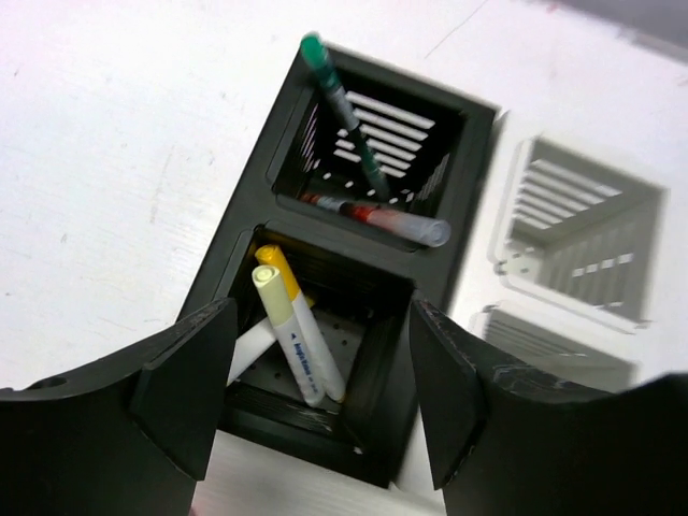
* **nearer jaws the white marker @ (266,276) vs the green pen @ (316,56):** white marker
